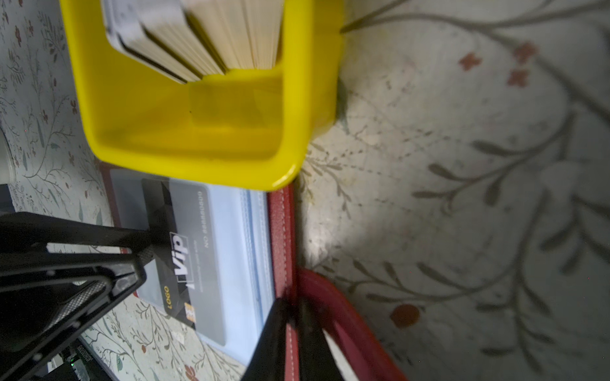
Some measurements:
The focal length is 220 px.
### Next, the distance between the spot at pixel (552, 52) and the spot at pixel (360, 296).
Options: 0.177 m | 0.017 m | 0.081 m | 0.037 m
0.081 m

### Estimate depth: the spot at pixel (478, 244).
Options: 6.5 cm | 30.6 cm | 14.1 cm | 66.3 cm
6.5 cm

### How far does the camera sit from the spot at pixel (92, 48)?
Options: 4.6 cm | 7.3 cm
7.3 cm

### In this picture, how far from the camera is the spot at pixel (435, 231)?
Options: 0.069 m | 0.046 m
0.069 m

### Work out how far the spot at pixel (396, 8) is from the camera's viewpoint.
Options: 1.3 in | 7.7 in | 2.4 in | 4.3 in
2.4 in

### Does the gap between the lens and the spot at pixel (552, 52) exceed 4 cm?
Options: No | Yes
Yes

